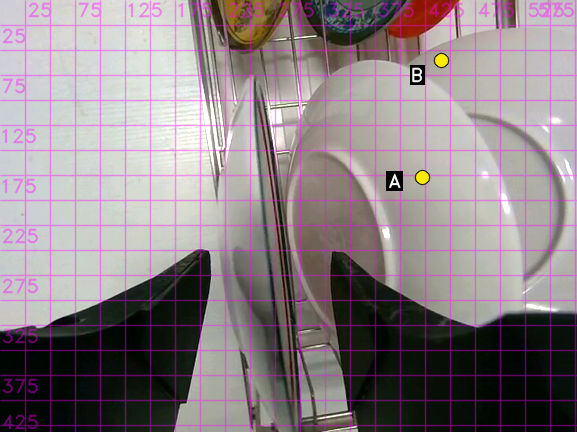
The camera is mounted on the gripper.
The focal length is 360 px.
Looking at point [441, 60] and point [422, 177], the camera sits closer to point [422, 177].
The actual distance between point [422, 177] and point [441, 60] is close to 10.9 centimetres.
